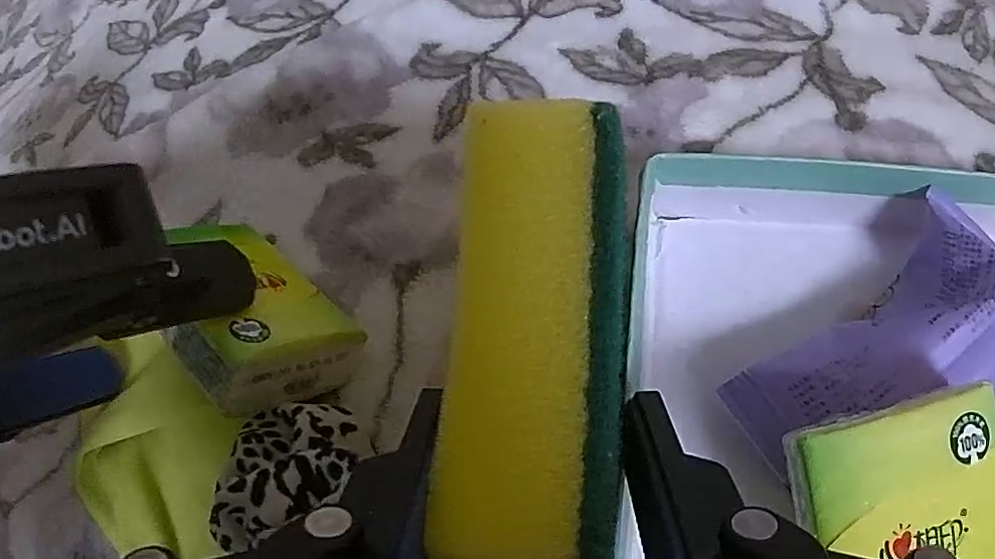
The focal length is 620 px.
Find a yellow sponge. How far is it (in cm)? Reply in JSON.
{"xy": [524, 463], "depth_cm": 8.6}
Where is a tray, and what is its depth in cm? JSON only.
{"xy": [754, 254], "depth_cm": 17.6}
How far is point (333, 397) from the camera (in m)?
0.18
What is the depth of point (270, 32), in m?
0.26
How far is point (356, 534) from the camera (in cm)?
7.3
